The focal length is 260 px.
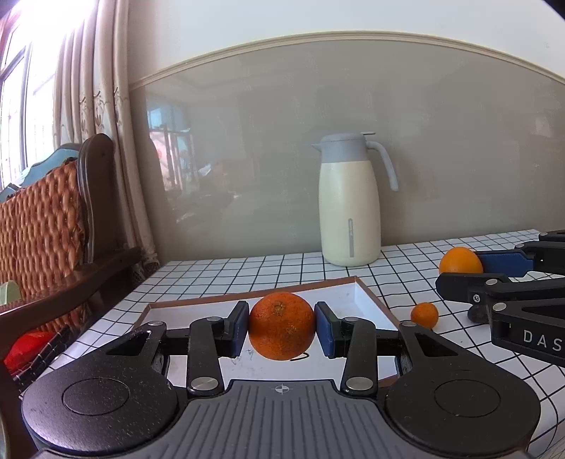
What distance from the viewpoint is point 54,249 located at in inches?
21.16

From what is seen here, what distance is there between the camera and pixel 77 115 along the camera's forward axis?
1.854 ft

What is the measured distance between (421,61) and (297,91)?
356mm

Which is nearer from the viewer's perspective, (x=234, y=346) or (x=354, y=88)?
(x=234, y=346)

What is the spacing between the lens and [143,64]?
1.955ft

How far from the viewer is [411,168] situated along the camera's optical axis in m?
0.598

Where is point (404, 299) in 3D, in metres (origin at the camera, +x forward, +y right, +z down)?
(0.394, 0.202, 0.091)

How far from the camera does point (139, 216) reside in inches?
26.90

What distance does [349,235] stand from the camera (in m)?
0.519

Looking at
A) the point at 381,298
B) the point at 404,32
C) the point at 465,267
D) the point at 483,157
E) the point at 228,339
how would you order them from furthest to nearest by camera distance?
1. the point at 483,157
2. the point at 404,32
3. the point at 381,298
4. the point at 465,267
5. the point at 228,339

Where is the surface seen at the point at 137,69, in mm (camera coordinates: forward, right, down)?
(601, -451, -549)

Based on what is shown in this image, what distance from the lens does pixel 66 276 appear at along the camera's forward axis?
476 mm

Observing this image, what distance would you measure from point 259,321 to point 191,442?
9.7 cm

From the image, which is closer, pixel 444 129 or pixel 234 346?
pixel 234 346

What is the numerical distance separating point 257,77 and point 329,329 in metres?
0.664

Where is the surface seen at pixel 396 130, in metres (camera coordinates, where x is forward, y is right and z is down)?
(0.577, 0.288, -0.284)

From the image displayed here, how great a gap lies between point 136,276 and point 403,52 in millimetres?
985

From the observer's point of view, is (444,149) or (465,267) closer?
(465,267)

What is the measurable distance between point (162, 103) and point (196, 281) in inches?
20.14

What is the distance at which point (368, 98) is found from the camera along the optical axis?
56.2 centimetres

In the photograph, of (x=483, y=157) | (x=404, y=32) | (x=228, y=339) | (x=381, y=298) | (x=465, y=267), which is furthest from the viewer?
(x=483, y=157)

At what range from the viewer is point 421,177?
0.600 meters

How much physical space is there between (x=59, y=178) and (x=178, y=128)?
0.384 m
